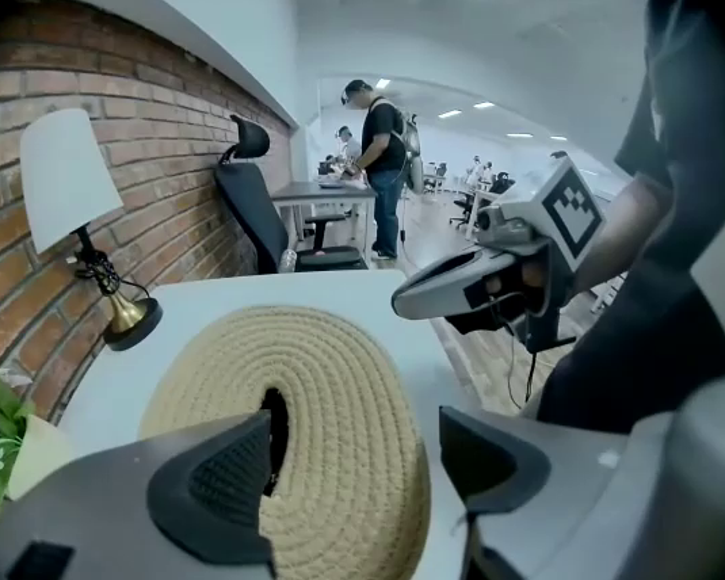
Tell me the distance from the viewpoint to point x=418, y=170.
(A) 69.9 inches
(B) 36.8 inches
(A)
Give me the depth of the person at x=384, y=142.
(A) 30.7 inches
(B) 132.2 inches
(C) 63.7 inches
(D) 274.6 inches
(C)
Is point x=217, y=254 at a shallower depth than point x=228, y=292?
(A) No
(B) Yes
(A)
